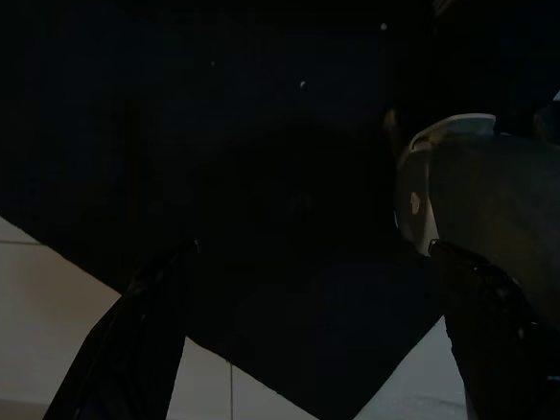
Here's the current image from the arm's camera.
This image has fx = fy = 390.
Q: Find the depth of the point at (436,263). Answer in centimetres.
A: About 11.0 centimetres.
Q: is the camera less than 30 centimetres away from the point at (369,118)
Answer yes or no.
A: No.
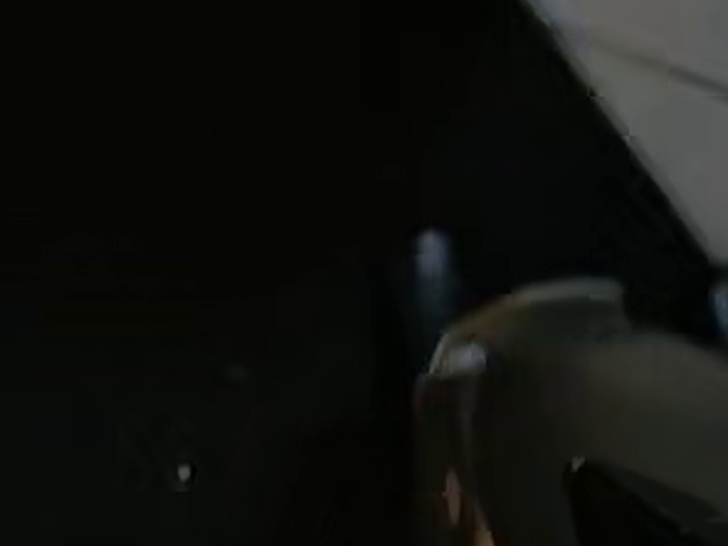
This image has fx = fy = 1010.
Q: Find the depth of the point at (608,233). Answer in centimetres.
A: About 67.1 centimetres.
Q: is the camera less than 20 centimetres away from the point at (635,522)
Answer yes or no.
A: Yes.
